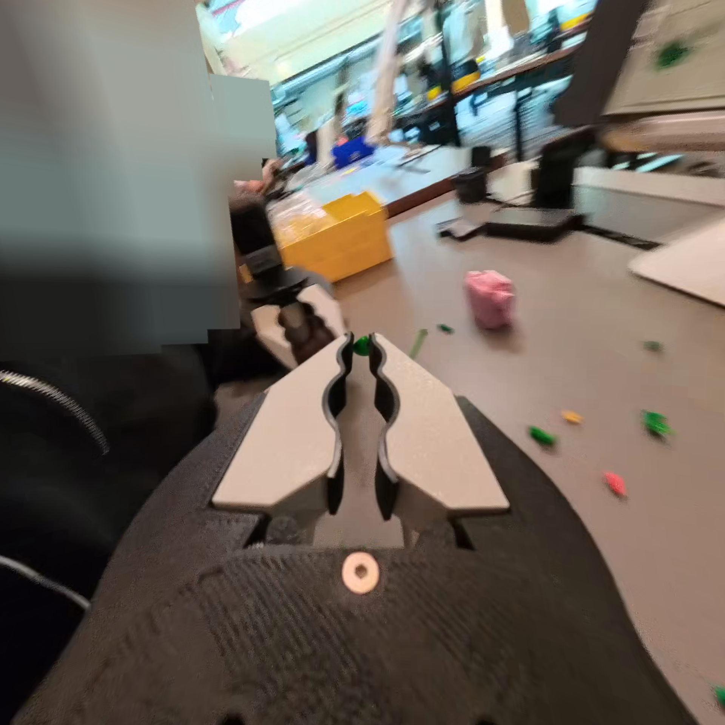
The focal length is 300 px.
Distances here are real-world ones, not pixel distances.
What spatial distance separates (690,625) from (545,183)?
2.007ft

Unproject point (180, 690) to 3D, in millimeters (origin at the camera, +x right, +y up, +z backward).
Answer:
(-23, -42, -39)

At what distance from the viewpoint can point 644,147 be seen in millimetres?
259

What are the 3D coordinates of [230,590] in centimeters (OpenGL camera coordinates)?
(-2.1, -3.6, -4.8)

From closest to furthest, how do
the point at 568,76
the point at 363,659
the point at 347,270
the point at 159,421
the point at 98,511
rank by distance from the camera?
the point at 363,659
the point at 98,511
the point at 159,421
the point at 568,76
the point at 347,270

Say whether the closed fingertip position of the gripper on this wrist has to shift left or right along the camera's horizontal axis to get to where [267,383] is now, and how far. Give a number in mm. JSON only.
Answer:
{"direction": "left", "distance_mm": 130}

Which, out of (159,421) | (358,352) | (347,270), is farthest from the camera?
(347,270)

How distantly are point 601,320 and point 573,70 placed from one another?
26.7 cm

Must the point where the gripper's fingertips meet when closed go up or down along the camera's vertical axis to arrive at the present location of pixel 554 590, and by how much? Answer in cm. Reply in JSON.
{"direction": "down", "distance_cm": 5.3}

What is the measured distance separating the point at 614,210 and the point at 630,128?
0.698 ft

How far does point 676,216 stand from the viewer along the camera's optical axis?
37.9 centimetres

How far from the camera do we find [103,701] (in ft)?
0.124

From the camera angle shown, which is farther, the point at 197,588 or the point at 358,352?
the point at 358,352

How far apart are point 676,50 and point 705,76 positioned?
38 mm

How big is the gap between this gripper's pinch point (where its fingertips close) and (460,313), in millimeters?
273

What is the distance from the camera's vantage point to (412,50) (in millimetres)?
3181

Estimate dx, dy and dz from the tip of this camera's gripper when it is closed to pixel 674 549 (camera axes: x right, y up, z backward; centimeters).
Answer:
(17.0, -11.6, -1.3)

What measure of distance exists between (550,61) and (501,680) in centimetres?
267.1

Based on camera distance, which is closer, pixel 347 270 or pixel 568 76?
pixel 568 76

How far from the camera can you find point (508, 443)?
7.8 cm

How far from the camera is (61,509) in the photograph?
20.0 centimetres

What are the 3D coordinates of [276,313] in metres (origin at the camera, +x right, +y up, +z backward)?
(-0.085, 0.049, -0.300)

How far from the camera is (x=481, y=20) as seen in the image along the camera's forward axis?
7.888 ft

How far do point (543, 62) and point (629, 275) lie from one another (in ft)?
7.587

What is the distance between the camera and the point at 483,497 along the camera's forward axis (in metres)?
0.066

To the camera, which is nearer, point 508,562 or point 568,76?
point 508,562

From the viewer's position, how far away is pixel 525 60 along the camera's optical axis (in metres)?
2.130
